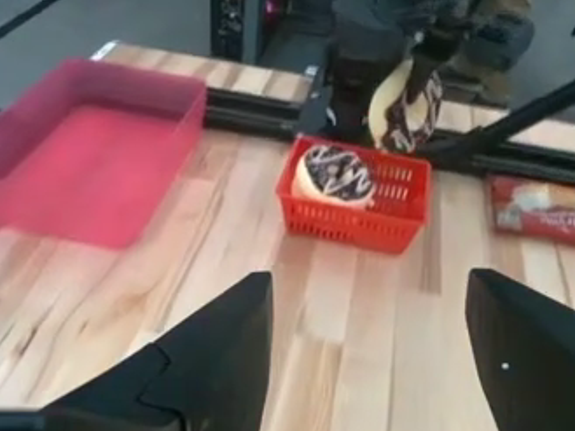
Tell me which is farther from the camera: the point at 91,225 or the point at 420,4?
the point at 91,225

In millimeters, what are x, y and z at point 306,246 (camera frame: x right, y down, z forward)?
(22, 33, 606)

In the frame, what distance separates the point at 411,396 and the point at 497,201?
0.974ft

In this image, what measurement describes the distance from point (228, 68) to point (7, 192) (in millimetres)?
434

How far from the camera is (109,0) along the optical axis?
3368mm

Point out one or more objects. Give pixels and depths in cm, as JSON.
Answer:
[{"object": "red basket", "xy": [357, 206], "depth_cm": 57.4}]

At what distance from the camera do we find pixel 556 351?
72 millimetres

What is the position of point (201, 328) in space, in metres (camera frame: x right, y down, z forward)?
(-0.012, 0.016, 0.079)

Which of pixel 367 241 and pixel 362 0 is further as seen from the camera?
pixel 367 241

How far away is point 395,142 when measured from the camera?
0.571m

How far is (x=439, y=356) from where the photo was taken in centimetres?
50.7

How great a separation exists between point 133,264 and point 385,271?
0.832ft

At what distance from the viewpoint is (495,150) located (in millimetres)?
745

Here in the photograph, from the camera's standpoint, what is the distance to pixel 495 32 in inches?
15.91

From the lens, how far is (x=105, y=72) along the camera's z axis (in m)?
0.751

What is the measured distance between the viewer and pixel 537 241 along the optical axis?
636 millimetres

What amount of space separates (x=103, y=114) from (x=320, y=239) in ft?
1.176

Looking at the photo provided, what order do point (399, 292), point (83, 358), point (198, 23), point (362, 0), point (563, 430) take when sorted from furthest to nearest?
point (198, 23) → point (399, 292) → point (83, 358) → point (362, 0) → point (563, 430)
